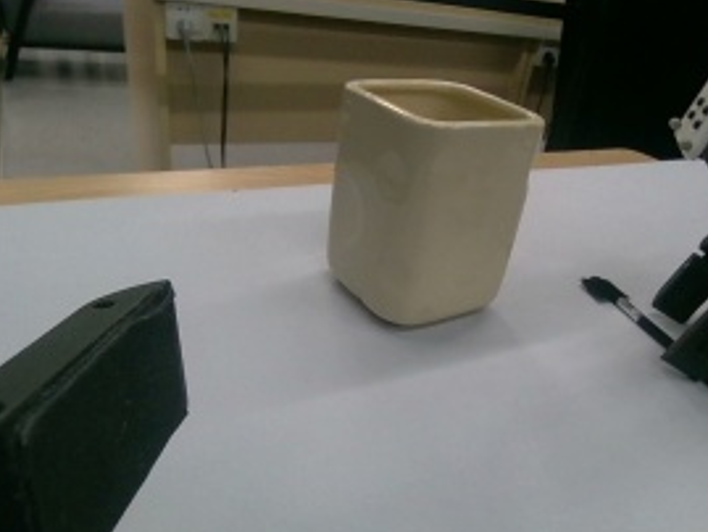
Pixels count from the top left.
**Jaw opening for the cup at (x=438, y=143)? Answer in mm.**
97 mm.

